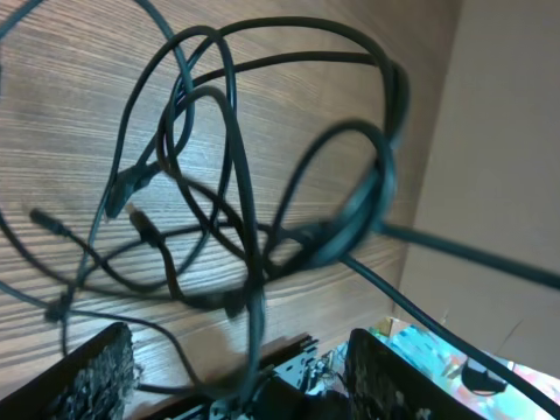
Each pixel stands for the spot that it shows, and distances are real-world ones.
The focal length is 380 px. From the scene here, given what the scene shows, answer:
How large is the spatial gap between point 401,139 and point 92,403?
2.440 feet

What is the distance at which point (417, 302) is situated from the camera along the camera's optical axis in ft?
3.00

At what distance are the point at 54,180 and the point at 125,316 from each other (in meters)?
0.14

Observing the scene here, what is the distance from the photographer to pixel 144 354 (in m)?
0.37

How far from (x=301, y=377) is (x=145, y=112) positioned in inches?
18.18

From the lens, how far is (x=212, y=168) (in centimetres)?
38.5

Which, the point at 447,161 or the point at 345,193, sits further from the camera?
the point at 447,161

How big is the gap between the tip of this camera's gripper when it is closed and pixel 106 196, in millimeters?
248

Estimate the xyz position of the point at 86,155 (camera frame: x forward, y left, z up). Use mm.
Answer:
(279, 149, 42)

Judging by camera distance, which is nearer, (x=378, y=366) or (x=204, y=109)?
(x=378, y=366)

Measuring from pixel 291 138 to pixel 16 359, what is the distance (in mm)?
362

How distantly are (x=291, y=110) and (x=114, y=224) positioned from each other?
0.840 feet

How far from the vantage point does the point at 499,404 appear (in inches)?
83.09

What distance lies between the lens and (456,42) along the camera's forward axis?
848mm

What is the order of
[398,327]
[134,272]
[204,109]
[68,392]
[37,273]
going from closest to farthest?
[68,392], [37,273], [134,272], [204,109], [398,327]

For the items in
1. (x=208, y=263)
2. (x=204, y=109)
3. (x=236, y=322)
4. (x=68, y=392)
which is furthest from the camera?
(x=236, y=322)

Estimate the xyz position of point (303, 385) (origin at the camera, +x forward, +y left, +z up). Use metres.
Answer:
(0.595, -0.036, -0.275)

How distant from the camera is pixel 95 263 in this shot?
30.4 cm

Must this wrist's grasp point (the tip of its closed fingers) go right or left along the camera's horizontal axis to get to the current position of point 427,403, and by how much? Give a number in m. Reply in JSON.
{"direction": "right", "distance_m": 0.033}

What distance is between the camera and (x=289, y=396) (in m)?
0.47

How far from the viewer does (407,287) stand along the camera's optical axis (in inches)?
36.47

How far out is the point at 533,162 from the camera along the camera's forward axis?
77.2cm

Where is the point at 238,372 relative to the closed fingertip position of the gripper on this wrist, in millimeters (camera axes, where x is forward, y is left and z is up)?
(405, 46, -183)

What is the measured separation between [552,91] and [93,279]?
850 millimetres

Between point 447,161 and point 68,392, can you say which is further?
point 447,161

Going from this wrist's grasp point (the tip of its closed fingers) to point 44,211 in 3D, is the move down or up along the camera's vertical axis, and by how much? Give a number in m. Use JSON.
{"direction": "up", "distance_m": 0.033}

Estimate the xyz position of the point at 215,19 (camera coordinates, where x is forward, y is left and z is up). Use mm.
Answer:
(347, 61, 178)
